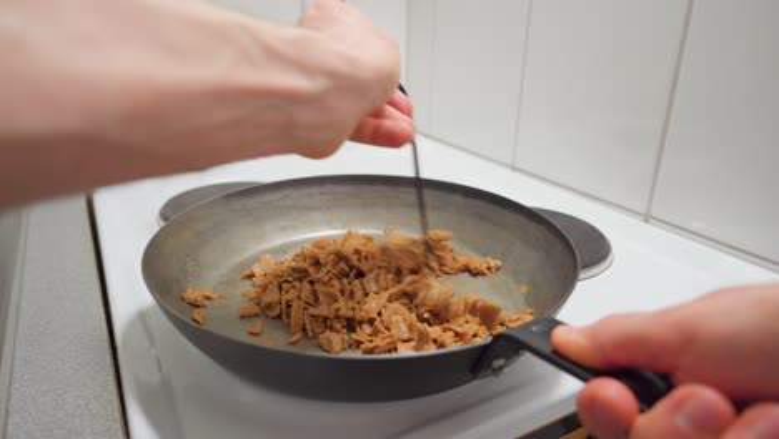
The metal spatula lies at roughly 52.6 cm from the camera.
